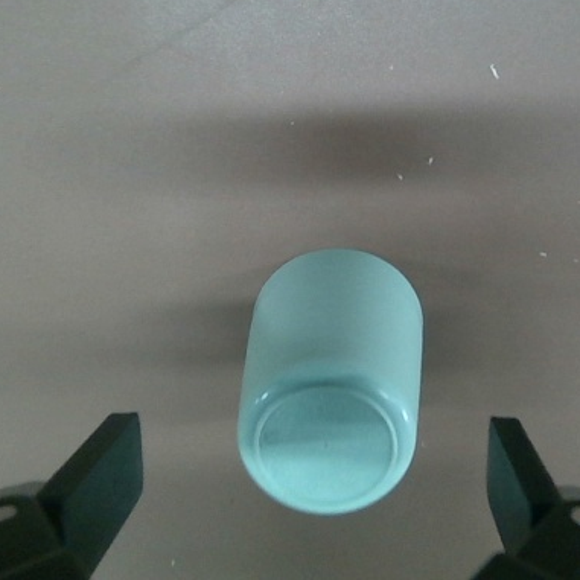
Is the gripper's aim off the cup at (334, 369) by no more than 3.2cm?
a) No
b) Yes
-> b
